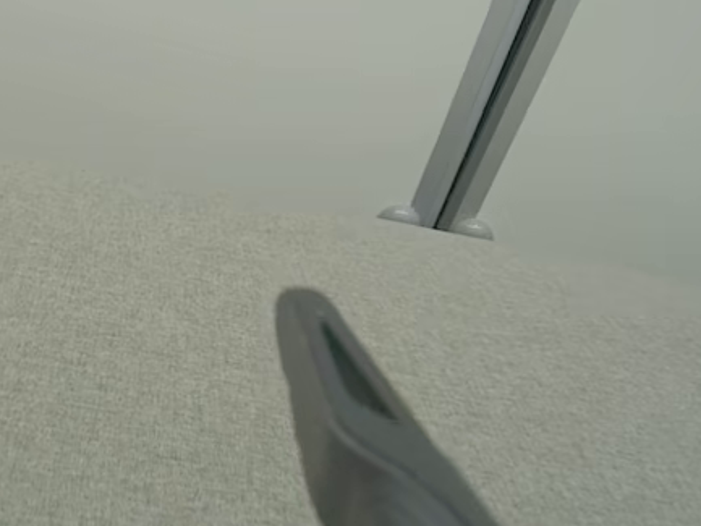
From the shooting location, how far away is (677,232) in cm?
82.6

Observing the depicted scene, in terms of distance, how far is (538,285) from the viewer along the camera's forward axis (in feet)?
1.380

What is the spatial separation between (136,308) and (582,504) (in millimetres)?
171

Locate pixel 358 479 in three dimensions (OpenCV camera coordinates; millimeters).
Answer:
(1, 21, 78)

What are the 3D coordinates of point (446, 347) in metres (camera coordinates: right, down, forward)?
(0.037, 0.035, 0.348)

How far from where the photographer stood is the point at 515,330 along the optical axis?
1.227 ft

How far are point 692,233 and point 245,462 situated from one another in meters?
0.672

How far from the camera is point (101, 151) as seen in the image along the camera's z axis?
70.5 cm

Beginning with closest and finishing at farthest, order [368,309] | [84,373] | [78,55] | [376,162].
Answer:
[84,373], [368,309], [78,55], [376,162]

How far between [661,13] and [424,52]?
18.6cm

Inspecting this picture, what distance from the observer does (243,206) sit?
41.3 centimetres

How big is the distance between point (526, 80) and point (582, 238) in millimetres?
171

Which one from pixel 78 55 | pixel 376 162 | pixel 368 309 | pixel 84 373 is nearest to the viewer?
pixel 84 373

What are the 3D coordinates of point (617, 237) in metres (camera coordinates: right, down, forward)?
(0.242, -0.024, 0.824)

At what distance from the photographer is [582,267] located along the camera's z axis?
45.1 centimetres

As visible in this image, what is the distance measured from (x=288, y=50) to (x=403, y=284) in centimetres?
36.4

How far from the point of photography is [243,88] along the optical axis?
2.284 ft

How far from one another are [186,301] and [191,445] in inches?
3.16

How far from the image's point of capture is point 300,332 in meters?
0.096

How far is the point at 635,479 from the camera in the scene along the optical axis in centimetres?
31.1

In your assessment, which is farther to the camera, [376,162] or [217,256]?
[376,162]

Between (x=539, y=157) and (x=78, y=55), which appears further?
(x=539, y=157)
